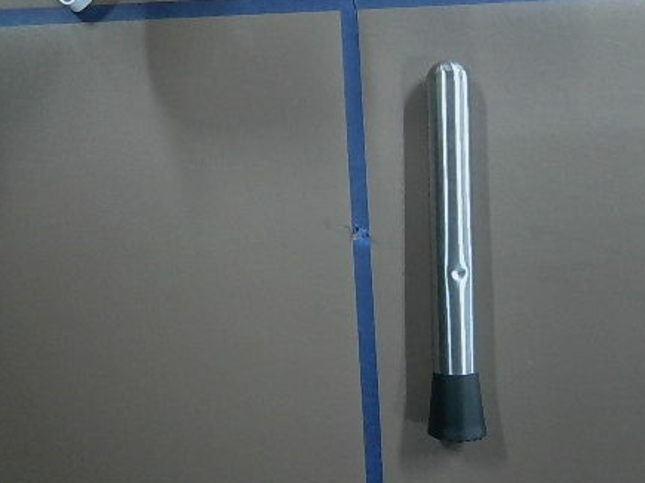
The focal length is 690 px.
Q: Please estimate how far the steel muddler seen at (455, 261) lies from the spot at (415, 473).
A: They're about 125 millimeters apart.
Q: What distance is the steel muddler seen at (455, 261) from the camera at?
A: Depth: 374 millimeters.
Q: If I drew a straight line from the spot at (536, 142) to the spot at (595, 332), how long would it be?
A: Roughly 115 millimeters.
Q: Depth reading at the spot at (595, 332)?
A: 396 millimeters, roughly.
Q: From the camera, how far is the spot at (131, 172)?
A: 391 millimeters from the camera.
